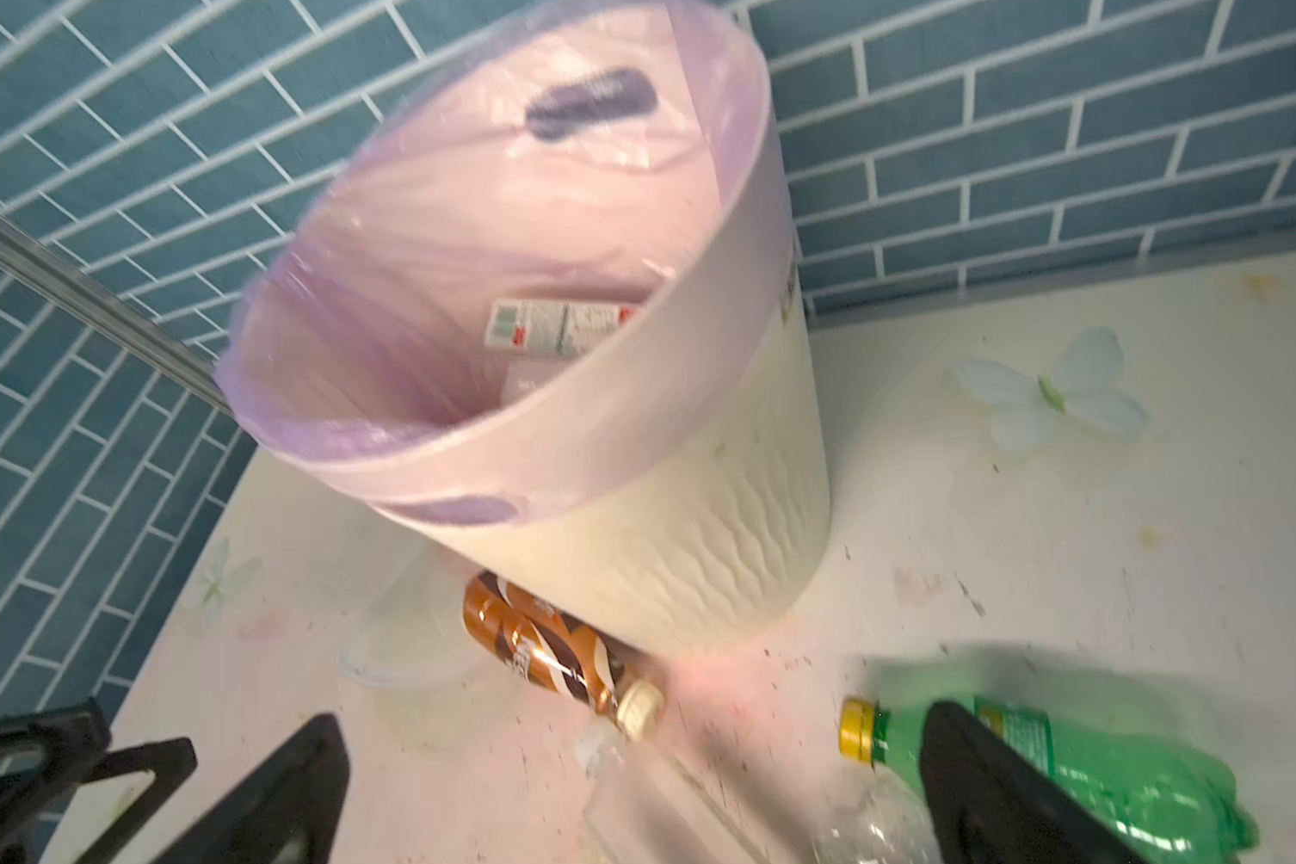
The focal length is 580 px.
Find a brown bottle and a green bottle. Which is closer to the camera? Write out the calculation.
Brown bottle: pixel (540, 641), depth ≈ 41.0 cm
Green bottle: pixel (1155, 787), depth ≈ 24.8 cm
Comparison: 24.8 < 41.0
Closer to the camera: green bottle
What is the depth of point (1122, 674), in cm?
31.9
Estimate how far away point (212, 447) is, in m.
0.799
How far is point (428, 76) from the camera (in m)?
0.425
